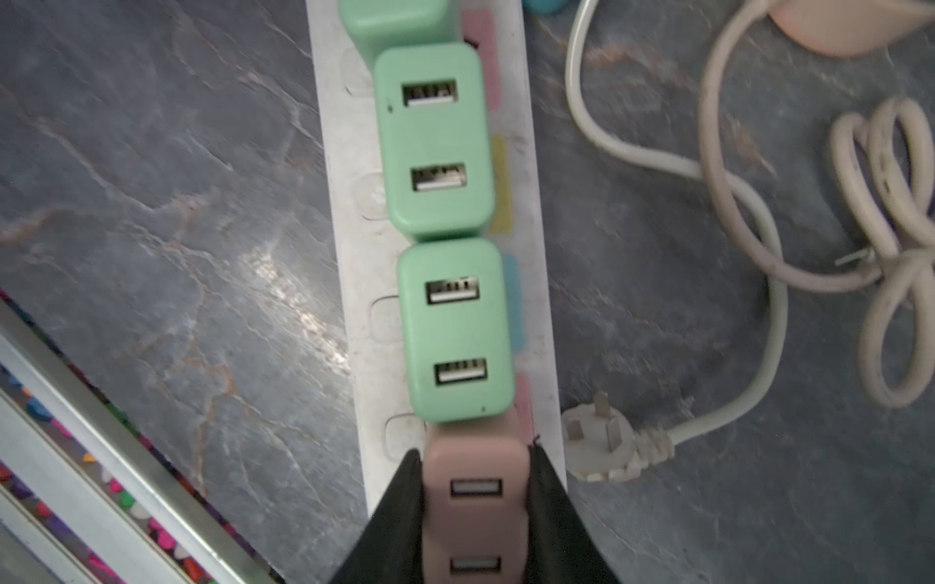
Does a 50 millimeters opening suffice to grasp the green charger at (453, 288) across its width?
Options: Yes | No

Yes

